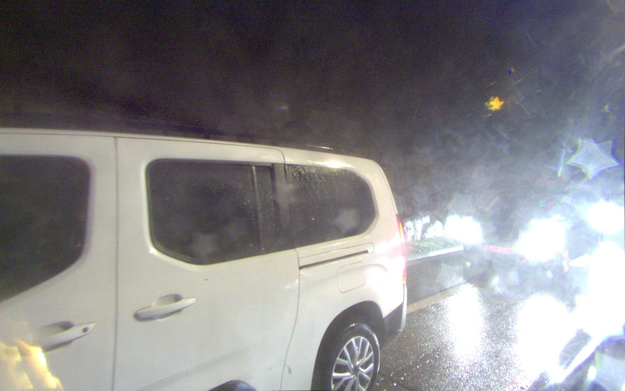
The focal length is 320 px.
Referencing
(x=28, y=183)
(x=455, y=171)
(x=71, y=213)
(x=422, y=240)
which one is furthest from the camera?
(x=455, y=171)

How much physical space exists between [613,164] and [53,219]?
5115 cm

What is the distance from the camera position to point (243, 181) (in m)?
1.77

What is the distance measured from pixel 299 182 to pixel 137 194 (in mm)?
941

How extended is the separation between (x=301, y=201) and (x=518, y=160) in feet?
90.8

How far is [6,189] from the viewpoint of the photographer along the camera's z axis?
116 centimetres

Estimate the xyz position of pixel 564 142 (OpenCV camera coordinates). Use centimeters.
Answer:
(2384, -437, 3005)

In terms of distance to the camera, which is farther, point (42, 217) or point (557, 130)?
point (557, 130)

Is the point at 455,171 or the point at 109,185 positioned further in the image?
the point at 455,171

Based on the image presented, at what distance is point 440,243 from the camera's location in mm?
8804

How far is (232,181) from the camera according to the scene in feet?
5.73

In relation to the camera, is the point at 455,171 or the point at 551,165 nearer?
the point at 455,171

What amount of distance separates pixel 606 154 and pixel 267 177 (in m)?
49.0

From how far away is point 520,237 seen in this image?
6.11 metres

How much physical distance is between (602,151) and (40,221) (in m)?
46.8

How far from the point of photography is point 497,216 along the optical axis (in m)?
6.33

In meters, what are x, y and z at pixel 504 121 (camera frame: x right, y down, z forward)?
(12.66, -4.37, 20.91)

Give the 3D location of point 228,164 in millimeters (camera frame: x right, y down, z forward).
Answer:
(-433, -142, 1748)

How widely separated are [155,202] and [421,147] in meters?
17.6

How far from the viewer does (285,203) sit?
191cm

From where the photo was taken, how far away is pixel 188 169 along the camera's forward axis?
1.59 m

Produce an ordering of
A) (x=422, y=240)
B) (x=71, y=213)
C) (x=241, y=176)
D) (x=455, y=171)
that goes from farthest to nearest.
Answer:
(x=455, y=171) → (x=422, y=240) → (x=241, y=176) → (x=71, y=213)

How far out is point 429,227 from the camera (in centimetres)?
990
